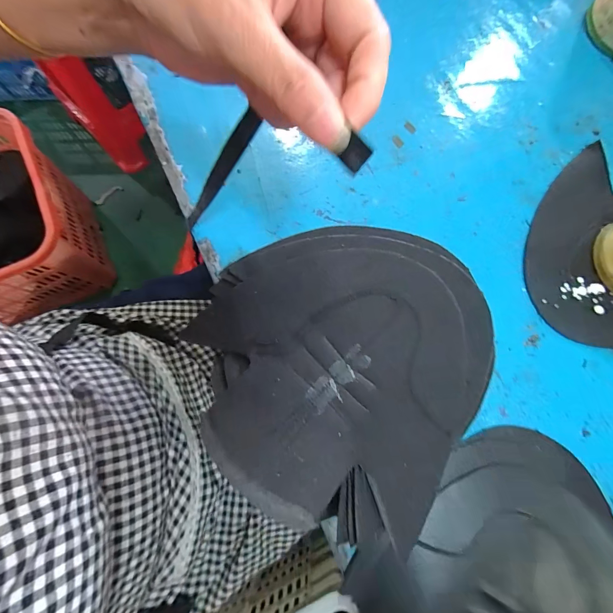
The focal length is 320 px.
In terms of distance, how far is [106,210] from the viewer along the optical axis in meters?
1.151

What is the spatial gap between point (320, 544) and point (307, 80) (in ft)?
1.950

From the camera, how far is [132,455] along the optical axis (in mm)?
272

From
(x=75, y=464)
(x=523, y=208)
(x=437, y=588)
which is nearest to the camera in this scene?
(x=75, y=464)

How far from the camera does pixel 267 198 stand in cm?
32.2

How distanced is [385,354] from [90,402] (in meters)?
0.245

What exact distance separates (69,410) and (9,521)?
2.90 inches

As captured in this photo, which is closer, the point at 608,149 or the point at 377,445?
the point at 377,445

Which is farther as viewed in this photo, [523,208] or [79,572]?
[523,208]

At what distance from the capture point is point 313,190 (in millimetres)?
322

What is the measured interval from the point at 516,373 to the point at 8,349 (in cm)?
38.3

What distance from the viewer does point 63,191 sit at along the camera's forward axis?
0.966m

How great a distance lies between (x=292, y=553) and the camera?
526 millimetres

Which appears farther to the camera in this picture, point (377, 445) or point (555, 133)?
point (555, 133)

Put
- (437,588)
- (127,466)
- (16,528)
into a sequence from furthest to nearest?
(127,466) → (437,588) → (16,528)

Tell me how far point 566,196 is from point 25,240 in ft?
3.914

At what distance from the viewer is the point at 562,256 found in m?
0.298

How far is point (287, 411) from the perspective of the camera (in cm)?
19.6

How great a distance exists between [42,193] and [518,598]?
109.4 centimetres

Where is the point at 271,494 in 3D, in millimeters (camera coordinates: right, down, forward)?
(-19, 102, 174)

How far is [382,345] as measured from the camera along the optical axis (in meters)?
0.219

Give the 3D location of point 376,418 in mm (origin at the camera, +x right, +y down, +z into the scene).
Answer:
(45, 72, 208)

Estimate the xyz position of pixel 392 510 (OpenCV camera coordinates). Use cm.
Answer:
(5.2, 12.4, 19.6)
